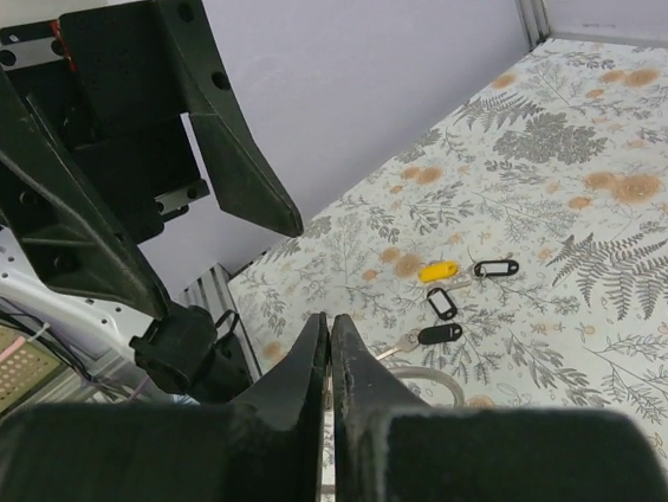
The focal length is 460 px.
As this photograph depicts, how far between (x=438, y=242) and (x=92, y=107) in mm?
460

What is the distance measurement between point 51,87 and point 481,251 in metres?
0.460

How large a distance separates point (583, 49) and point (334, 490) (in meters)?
0.832

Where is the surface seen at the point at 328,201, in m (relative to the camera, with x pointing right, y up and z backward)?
(-0.011, 0.090, -0.862)

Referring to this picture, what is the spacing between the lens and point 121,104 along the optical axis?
0.207 m

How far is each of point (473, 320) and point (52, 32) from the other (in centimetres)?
42.4

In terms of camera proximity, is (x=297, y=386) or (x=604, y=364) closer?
(x=297, y=386)

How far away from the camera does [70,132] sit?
0.672ft

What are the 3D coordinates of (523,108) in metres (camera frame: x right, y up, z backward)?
(0.286, 0.215, -0.702)

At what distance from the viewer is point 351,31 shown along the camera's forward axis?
74.4 cm

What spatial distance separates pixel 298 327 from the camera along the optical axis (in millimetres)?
612

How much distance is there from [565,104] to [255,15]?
46.4 centimetres

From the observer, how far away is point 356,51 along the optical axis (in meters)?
0.761

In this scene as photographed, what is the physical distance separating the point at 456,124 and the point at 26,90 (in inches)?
26.50

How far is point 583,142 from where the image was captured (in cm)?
58.4

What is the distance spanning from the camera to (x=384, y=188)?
73.7 centimetres

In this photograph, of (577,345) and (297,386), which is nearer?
(297,386)

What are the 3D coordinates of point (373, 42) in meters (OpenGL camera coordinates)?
(0.064, 0.341, -0.764)

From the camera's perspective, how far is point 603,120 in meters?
0.595

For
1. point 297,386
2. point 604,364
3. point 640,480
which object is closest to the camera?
point 640,480

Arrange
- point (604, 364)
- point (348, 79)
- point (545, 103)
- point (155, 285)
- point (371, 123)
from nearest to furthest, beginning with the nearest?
1. point (155, 285)
2. point (604, 364)
3. point (545, 103)
4. point (348, 79)
5. point (371, 123)

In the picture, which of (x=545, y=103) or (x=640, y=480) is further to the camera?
(x=545, y=103)

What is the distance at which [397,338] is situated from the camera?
0.515 m
